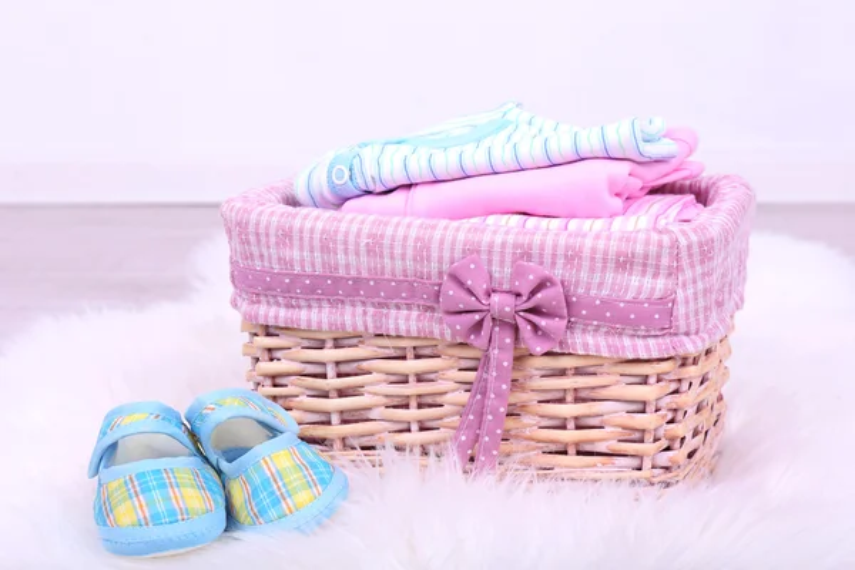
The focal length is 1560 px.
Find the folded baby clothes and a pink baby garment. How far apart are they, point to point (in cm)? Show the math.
Folded baby clothes: at (475, 154), depth ≈ 84.6 cm
Pink baby garment: at (540, 188), depth ≈ 82.6 cm
Offset in the image plane ≈ 3.9 cm
Depth offset = 84.6 - 82.6 = 2.0 cm
Distance = √(offset in the image plane² + depth offset²) = √(3.9² + 2.0²) = 4.4 cm
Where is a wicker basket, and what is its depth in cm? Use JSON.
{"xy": [436, 374], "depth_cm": 81.2}
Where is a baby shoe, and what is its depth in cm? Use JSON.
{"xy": [264, 463], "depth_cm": 77.3}
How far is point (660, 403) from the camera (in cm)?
78.6
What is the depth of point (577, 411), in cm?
78.8
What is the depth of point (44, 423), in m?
0.913
